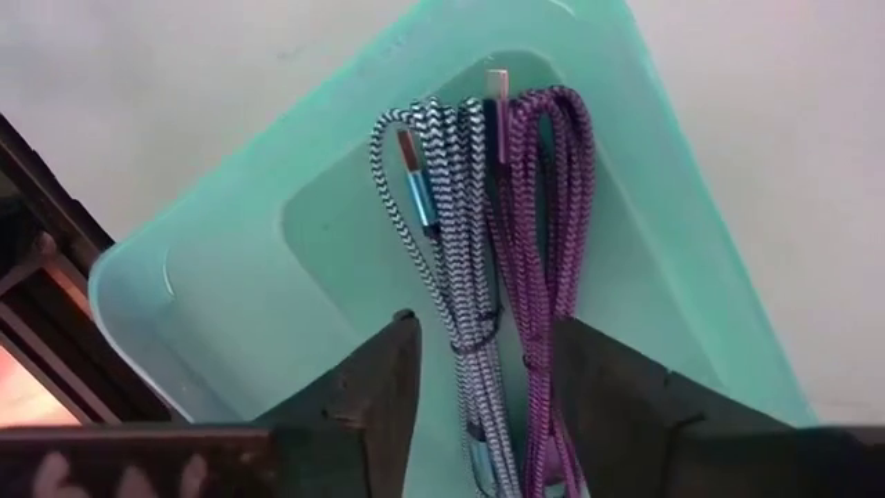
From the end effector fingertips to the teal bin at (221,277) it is 118 mm.
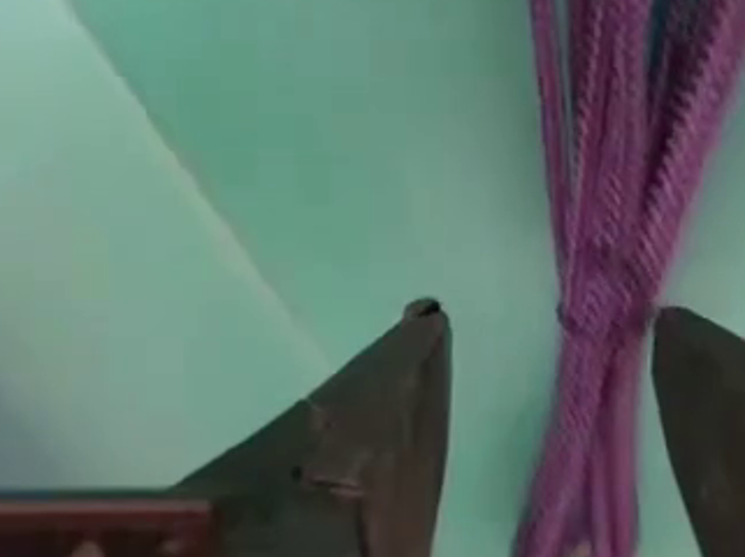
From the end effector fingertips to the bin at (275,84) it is 60 mm.
